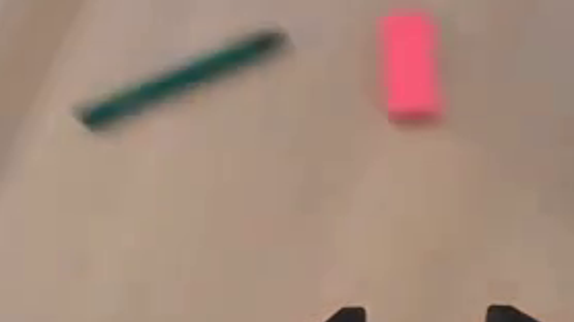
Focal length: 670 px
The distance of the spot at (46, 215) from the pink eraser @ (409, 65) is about 15 cm.
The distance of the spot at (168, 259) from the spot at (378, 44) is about 12 cm.
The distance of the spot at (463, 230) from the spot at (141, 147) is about 13 cm.
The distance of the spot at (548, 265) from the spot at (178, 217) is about 14 cm.
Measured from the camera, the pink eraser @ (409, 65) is 26 cm away.
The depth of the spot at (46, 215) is 27 cm.
